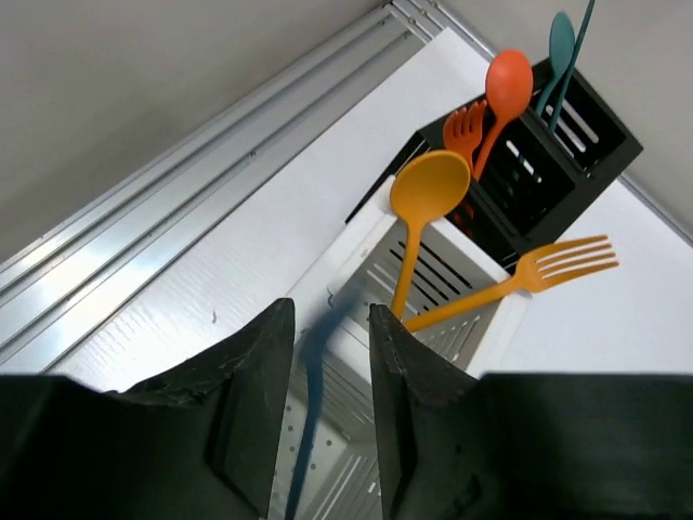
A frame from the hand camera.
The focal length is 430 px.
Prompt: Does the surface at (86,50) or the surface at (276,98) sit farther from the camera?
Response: the surface at (276,98)

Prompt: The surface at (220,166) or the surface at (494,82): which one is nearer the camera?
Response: the surface at (494,82)

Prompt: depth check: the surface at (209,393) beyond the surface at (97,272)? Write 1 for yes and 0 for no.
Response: 0

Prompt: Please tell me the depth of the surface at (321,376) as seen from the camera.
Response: 22.1 cm

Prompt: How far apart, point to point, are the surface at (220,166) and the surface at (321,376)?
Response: 22.5 cm

